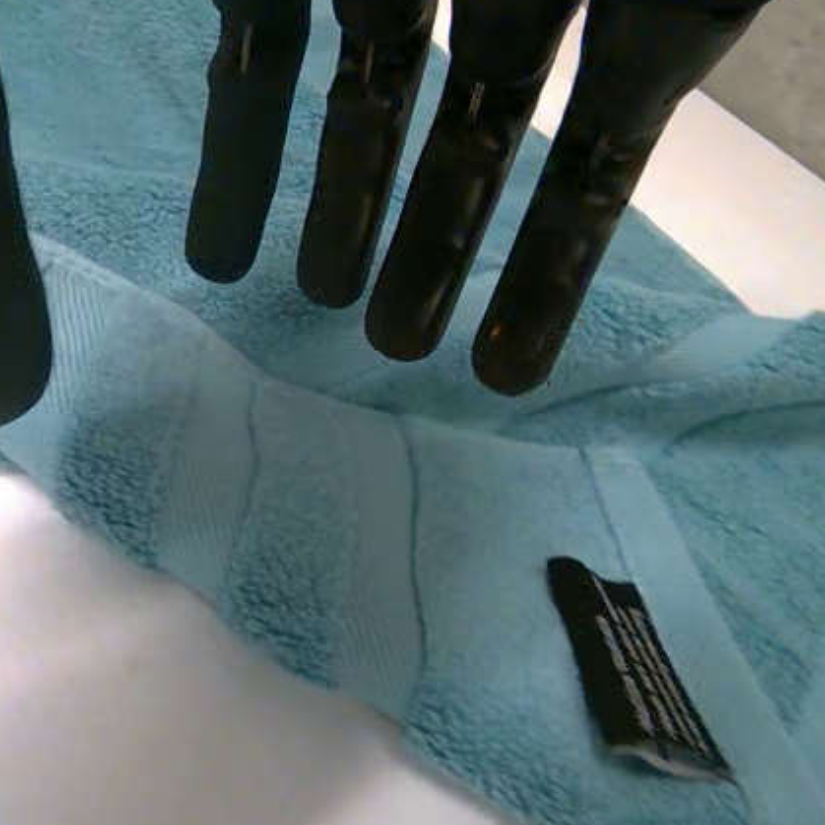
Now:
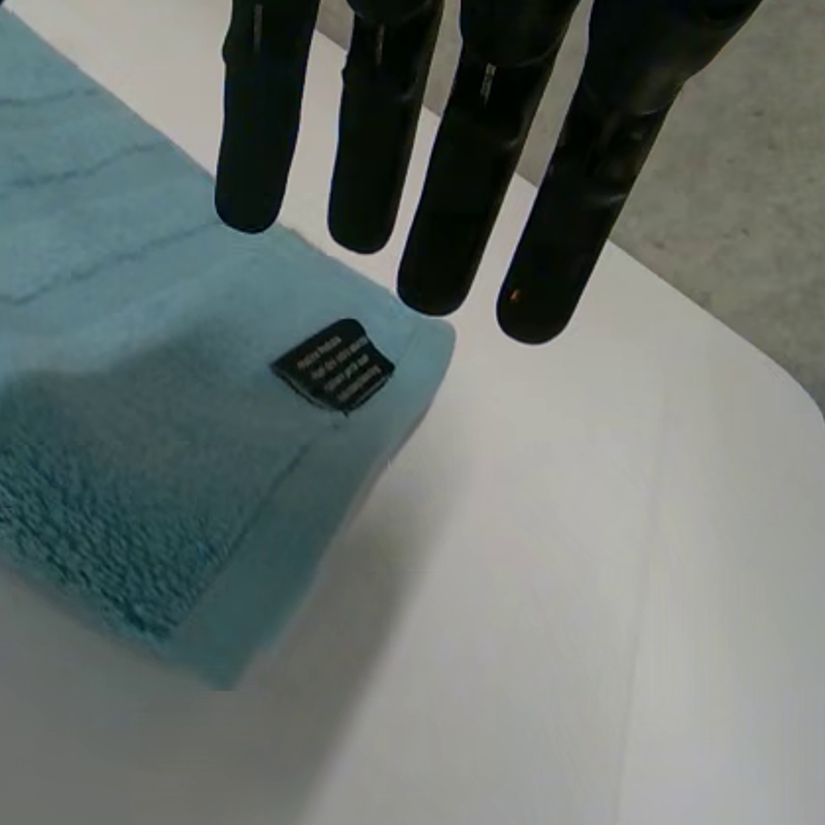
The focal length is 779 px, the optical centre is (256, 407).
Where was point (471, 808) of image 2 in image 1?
out of view
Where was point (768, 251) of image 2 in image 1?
out of view
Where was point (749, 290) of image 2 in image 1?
out of view
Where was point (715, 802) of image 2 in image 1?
out of view
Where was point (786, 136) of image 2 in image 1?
out of view
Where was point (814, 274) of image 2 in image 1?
out of view
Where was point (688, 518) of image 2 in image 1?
out of view
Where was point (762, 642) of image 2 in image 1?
out of view
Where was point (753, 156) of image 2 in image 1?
out of view
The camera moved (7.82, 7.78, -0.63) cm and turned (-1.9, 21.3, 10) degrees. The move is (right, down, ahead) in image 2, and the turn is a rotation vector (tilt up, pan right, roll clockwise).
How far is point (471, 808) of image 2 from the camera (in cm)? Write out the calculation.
Same point in image 1: out of view, so can't triangulate
Depth ≈ 16.9 cm
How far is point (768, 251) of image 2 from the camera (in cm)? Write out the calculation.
Same point in image 1: out of view, so can't triangulate
Depth ≈ 55.7 cm
